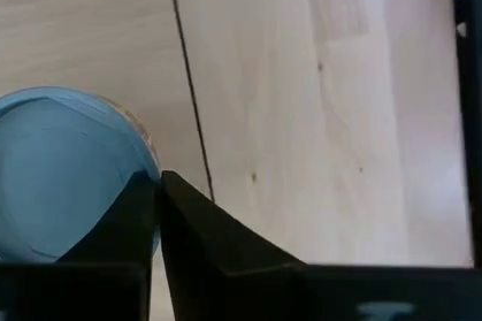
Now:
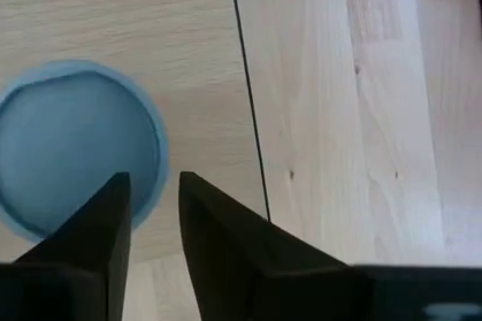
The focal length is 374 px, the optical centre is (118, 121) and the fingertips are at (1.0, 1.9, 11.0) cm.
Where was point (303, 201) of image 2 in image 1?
[265, 202]
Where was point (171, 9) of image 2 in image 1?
[114, 31]
